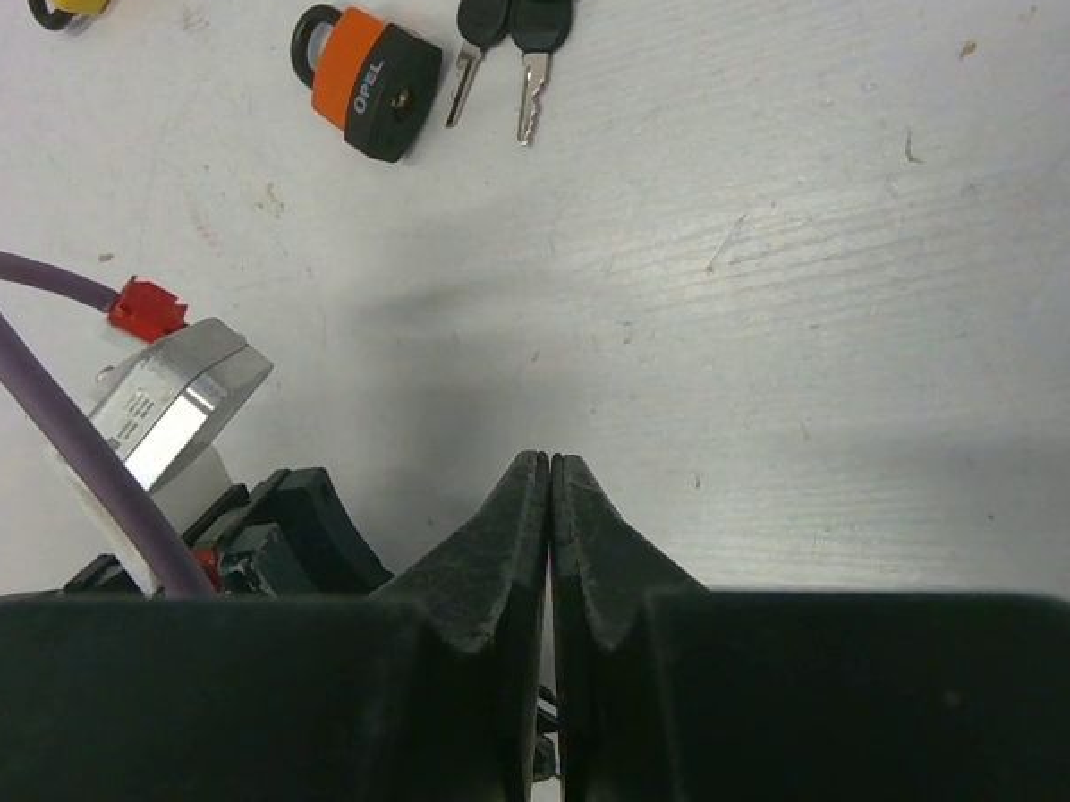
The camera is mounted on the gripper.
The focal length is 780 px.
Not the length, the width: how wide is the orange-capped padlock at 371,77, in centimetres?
4 cm.
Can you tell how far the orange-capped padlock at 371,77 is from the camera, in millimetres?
275 mm.
